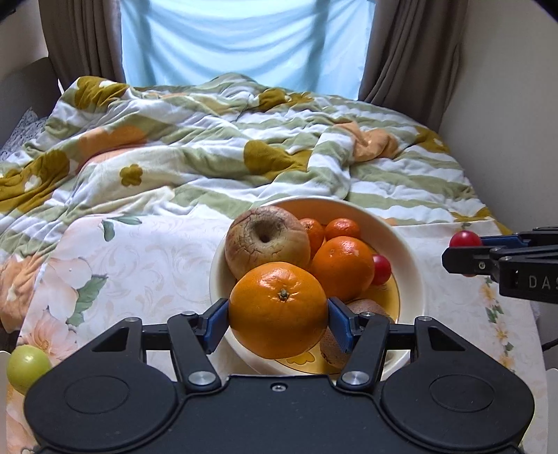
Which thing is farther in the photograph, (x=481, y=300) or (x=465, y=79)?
(x=465, y=79)

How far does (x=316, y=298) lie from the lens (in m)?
0.125

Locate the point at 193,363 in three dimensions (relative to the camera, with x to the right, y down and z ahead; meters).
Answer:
(-0.025, 0.035, 0.068)

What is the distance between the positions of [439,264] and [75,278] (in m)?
0.429

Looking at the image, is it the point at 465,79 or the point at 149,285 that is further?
the point at 465,79

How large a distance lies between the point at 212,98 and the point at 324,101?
0.445 m

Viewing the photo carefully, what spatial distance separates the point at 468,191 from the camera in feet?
2.190

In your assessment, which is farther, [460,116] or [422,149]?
[460,116]

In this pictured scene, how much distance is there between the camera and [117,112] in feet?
2.102

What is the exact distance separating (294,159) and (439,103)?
3.173ft

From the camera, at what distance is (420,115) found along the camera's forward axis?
3.643ft

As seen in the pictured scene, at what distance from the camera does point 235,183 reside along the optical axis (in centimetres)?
61.5

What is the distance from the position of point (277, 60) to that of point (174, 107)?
0.723 metres

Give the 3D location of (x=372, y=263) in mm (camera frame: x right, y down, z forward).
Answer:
(80, 17, 213)

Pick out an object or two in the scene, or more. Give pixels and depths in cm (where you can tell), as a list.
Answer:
- kiwi (333, 350)
- rumpled striped quilt (244, 157): 61.3 cm
- small red fruit (382, 269): 23.3 cm
- wrinkled apple (267, 241): 20.0 cm
- flowered cloth (140, 265): 24.6 cm
- green fruit (26, 363)

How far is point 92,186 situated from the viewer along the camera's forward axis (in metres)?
0.530

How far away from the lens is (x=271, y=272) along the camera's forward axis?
0.129 metres

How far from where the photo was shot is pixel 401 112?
3.706 ft
